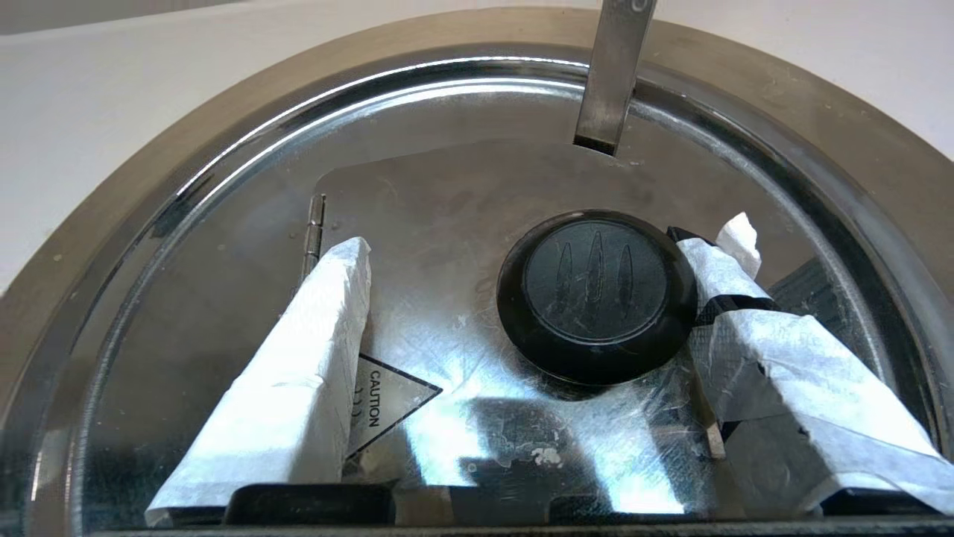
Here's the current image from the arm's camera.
| width across the black knob at x=597, y=291 | 40 millimeters |
| nearer to lens (the flap hinge at x=314, y=232 / the black knob at x=597, y=291) | The black knob |
| Distance (the flap hinge at x=314, y=232, the black knob at x=597, y=291) | 92 millimeters |
